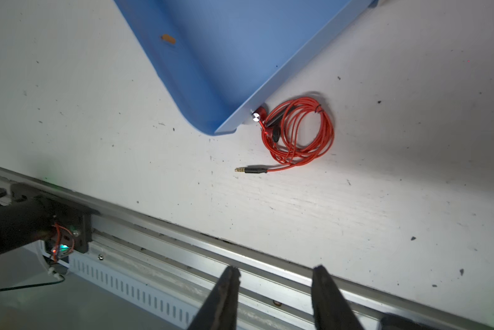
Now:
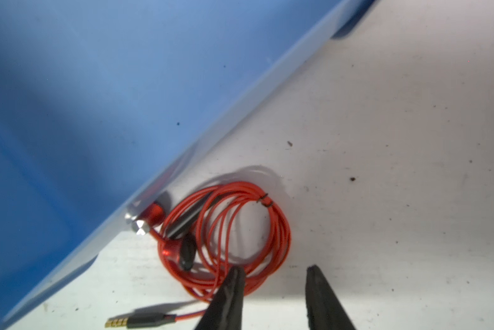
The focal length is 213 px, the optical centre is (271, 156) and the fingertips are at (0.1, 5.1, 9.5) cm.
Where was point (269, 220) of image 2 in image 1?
[321, 124]
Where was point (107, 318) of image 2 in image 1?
[235, 167]
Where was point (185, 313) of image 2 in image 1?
[271, 170]
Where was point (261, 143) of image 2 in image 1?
[320, 77]
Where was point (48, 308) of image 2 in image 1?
[211, 158]
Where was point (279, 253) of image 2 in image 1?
[324, 144]
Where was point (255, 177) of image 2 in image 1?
[315, 97]
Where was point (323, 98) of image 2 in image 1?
[363, 48]
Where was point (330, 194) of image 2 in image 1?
[362, 111]
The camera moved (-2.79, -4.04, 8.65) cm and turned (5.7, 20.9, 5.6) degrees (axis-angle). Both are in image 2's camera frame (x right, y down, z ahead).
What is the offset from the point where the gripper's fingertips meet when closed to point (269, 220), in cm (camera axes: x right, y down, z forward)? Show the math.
Same point in image 1: (321, 124)
Lens distortion: small, but non-square pixels can throw off triangulation
Depth by eye ≈ 11.5 cm
Right of the camera ≈ -0.1 cm
Down from the camera ≈ 3.2 cm
From the fingertips = (right, down, depth) - fingertips = (-0.1, 3.2, 11.5) - (0.1, 5.1, 9.5) = (-0.2, -1.9, 2.0) cm
Would closing now pinch that exact spot? no
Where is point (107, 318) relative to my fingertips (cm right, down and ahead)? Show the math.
Same point in image 1: (235, 167)
Lens distortion: small
With the camera's turn undone = (235, 167) rotated by (-5.7, -20.9, -5.6) degrees = (147, 200)
Disparity in y = 200 - 318 = -118 px
Pixels from centre = 200 - 156 = 44 px
Depth = (focal length * move down - pixels from centre * move ahead) / disparity = (213 * (-4.04) - 44 * 8.65) / (-118) = (-860.52 - 380.6) / (-118) = -1241.12 / (-118) = 10.5 cm
Right of the camera ≈ -8.1 cm
Down from the camera ≈ 7.5 cm
From the fingertips = (right, down, depth) - fingertips = (-8.1, 7.5, 10.5) - (0.1, 5.1, 9.5) = (-8.2, 2.4, 1.0) cm
Would closing now pinch that exact spot? no
